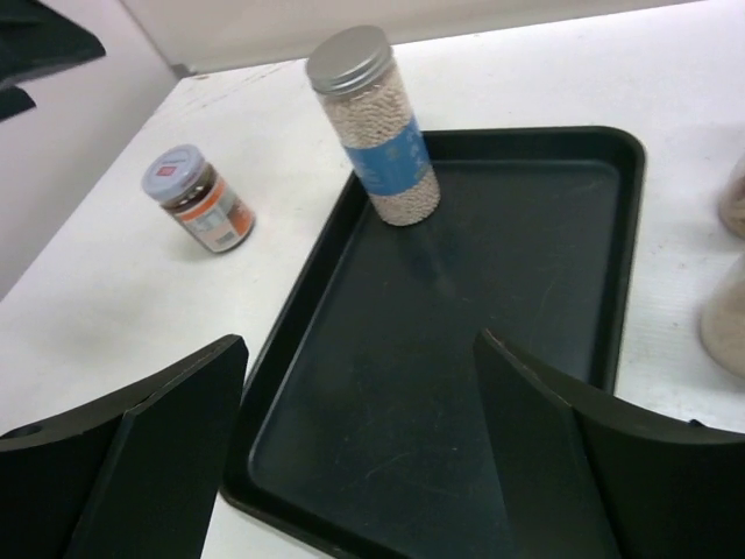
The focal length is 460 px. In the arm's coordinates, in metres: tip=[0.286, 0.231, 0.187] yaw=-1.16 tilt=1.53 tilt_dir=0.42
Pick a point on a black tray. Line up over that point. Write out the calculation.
Black tray: pixel (361, 454)
Going straight down, the gripper lands at: (468, 475)
Error right in the image ≈ -0.070 m
Error up in the image ≈ 0.021 m
Image right, in the arm's axes = (cos(yaw), sin(yaw)) = (cos(-1.16), sin(-1.16)) = (0.399, -0.917)
Image up, in the arm's axes = (-sin(yaw), cos(yaw)) = (0.917, 0.399)
Move = error right · image right + error up · image up = -0.070 · (0.399, -0.917) + 0.021 · (0.917, 0.399) = (-0.009, 0.073) m
Target = tip + move = (0.286, 0.231) + (-0.009, 0.073) = (0.277, 0.304) m
Length of the move = √((-0.009)² + 0.073²) = 0.074 m
Lined up before the move (within 0.02 m)? 0.074 ≥ 0.02, so no
